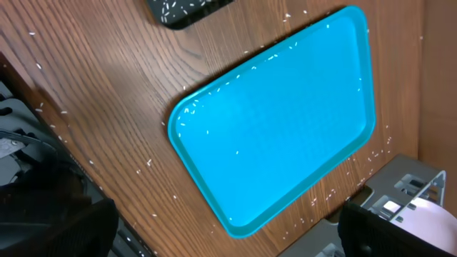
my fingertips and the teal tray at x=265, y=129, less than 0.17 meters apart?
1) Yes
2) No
2)
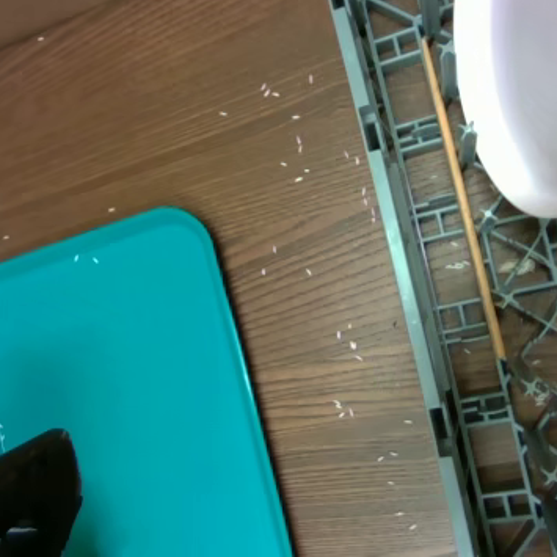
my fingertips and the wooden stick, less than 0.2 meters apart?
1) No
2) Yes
1)
